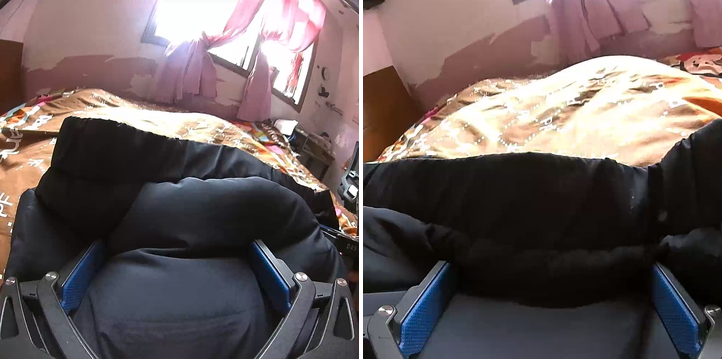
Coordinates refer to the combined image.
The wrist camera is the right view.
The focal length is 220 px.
the spot at pixel (714, 89) depth:
26.2 cm
the spot at pixel (633, 153) depth (from camera):
19.6 cm
distance from camera to the spot at pixel (644, 106):
26.4 cm
proximity winner the spot at pixel (443, 260) vs the spot at pixel (601, 339):
the spot at pixel (601, 339)
viewer distance to the spot at pixel (637, 269):
9.6 cm
dist the spot at pixel (714, 89) to the spot at pixel (644, 106):
15.5 cm
